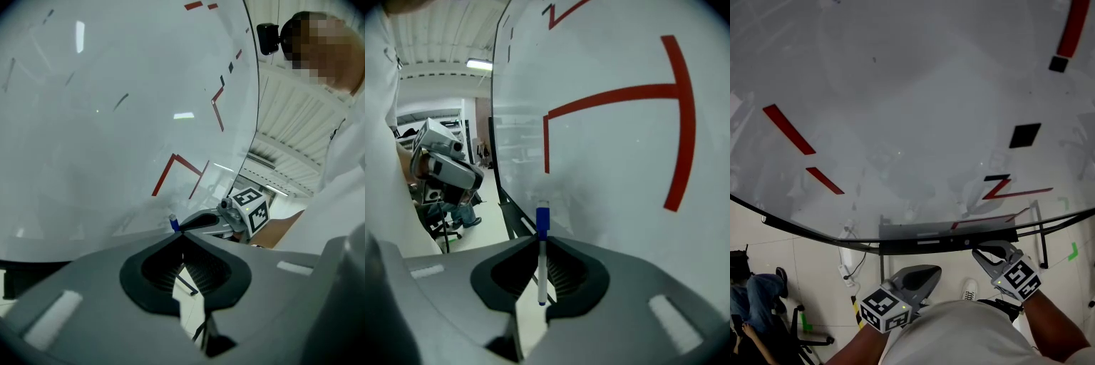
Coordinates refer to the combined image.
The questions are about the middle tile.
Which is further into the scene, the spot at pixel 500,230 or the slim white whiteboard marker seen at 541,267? spot at pixel 500,230
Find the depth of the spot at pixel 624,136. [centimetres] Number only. 6.7
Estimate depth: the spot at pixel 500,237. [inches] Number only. 43.1
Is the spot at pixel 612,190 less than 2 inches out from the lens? No.
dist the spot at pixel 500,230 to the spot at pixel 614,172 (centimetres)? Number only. 142.7
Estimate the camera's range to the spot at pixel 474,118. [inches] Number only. 164.3
